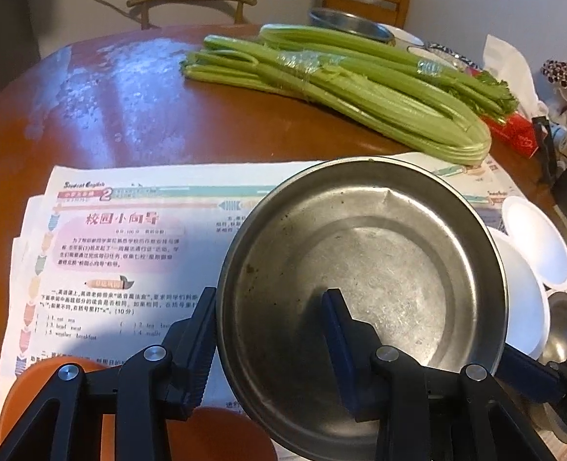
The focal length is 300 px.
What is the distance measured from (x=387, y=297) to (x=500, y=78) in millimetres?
491

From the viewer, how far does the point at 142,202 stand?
21.9cm

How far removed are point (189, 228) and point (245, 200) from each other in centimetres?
5.0

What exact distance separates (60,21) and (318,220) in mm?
1317

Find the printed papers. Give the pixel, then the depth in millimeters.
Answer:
(126, 236), 199 millimeters

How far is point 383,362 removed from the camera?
7.5cm

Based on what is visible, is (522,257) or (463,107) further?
(463,107)

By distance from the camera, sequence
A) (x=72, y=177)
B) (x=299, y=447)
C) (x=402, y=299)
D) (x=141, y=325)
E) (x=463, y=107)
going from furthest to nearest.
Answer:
(x=463, y=107)
(x=72, y=177)
(x=141, y=325)
(x=402, y=299)
(x=299, y=447)

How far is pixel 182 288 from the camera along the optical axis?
187 millimetres

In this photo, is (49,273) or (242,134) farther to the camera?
(242,134)

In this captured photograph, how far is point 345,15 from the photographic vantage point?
0.475 meters

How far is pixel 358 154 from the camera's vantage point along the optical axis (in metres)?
0.301

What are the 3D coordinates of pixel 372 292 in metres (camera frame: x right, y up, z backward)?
(0.042, -0.029, -0.134)

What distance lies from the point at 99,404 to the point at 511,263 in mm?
265

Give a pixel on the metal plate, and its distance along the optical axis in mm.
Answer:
[380, 275], 137 mm

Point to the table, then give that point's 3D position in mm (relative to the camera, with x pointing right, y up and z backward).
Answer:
(97, 99), at (-229, 159, -293)

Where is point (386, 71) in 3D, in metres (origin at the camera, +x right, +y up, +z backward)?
(0.124, 0.187, -0.306)

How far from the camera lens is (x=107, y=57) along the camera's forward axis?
14.37 inches

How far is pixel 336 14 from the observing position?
1.547 feet

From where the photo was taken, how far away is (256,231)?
131 millimetres

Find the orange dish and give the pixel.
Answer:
[228,455]
